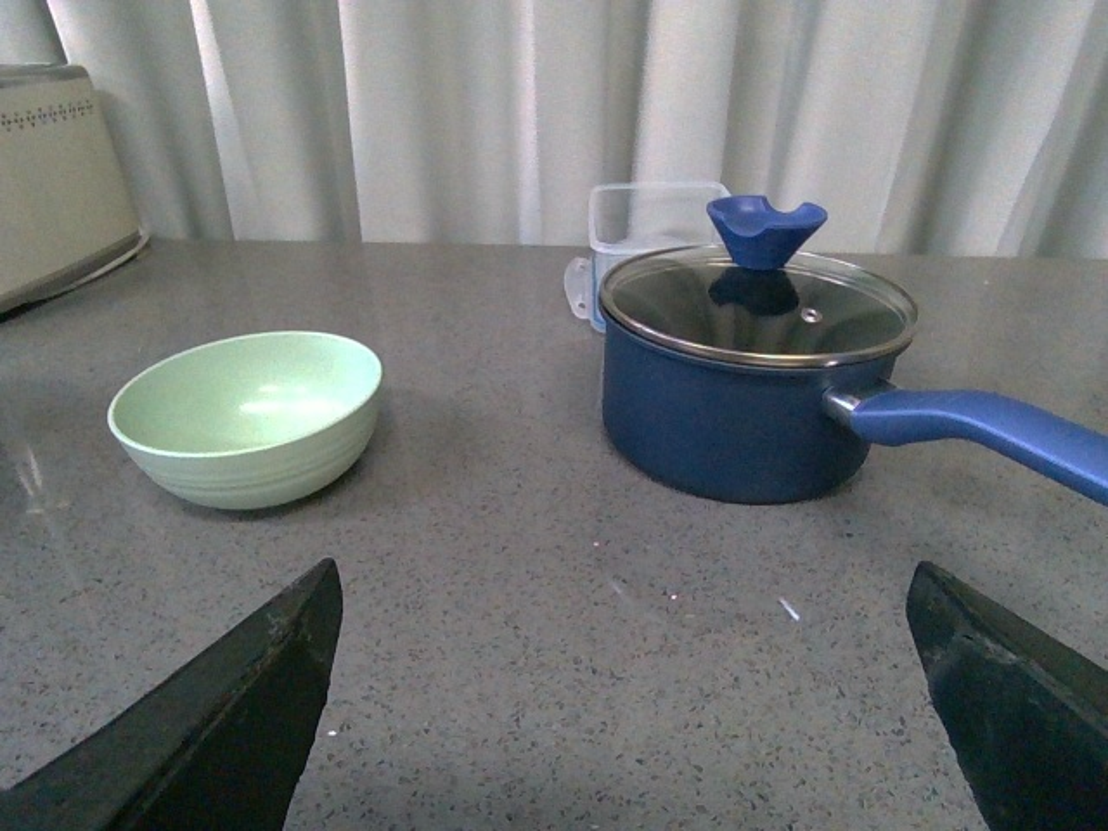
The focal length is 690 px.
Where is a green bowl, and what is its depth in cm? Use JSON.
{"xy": [251, 419], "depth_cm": 42.0}
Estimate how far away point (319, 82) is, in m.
0.727
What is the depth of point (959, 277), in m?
0.693
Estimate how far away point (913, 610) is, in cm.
10.0
